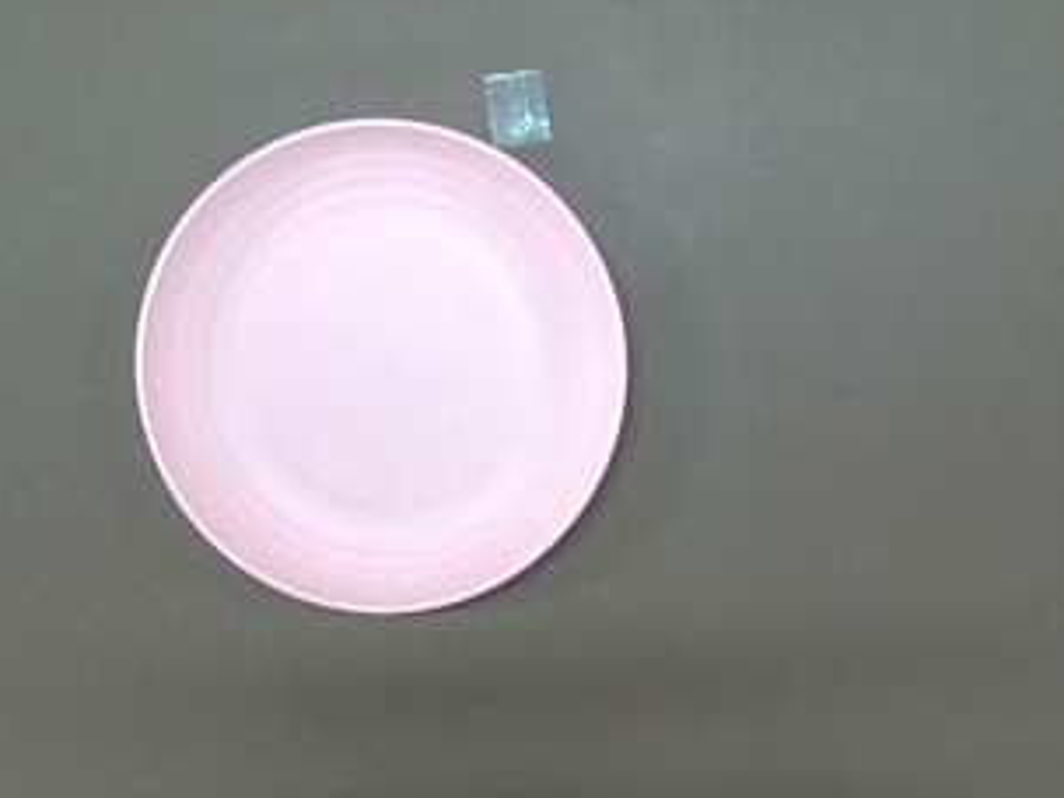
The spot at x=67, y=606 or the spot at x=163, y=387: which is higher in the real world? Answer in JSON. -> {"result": "spot at x=163, y=387"}
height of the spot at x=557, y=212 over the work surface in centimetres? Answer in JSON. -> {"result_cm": 2}
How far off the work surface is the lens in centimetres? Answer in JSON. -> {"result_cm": 56}
